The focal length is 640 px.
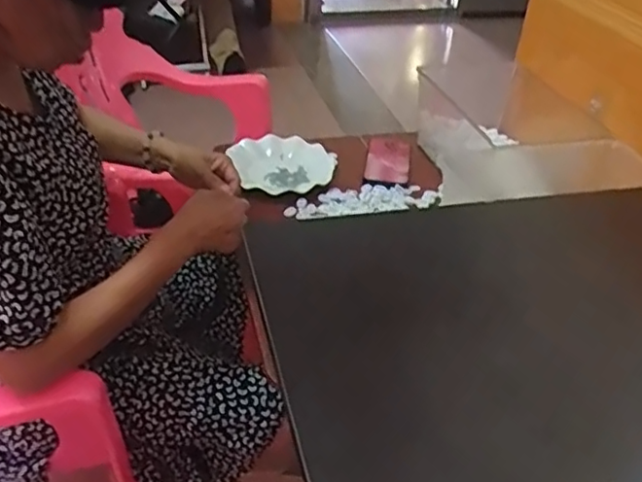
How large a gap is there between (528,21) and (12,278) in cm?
95.3

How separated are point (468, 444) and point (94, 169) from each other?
59.2cm

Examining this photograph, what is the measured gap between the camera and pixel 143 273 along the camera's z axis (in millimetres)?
767

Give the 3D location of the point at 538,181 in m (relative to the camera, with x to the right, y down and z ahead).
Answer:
(0.325, -0.089, 0.949)

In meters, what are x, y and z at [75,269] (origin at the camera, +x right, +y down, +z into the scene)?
(-0.332, 0.039, 0.858)

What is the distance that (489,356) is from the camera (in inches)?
27.85

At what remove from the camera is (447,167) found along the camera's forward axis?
36.32 inches

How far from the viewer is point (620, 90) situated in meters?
0.958

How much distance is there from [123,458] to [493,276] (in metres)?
0.577

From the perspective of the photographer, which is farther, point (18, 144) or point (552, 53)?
point (552, 53)

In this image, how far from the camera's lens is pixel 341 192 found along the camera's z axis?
106.4cm

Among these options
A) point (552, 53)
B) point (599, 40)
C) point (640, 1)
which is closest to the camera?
point (640, 1)

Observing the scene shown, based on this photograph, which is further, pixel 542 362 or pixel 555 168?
pixel 555 168

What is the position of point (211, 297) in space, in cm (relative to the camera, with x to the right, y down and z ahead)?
(-19.3, 10.0, 111.8)

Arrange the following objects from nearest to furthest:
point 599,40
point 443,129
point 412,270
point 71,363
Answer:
point 412,270 < point 71,363 < point 599,40 < point 443,129

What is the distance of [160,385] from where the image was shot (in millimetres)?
878

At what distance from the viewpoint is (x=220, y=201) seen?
83.2cm

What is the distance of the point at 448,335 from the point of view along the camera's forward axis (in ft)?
2.281

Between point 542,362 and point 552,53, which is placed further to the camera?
point 552,53

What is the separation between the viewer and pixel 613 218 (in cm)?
69.7

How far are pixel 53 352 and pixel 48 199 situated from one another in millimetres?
179

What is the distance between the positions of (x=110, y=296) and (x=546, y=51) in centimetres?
82.8

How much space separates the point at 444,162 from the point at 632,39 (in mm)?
323
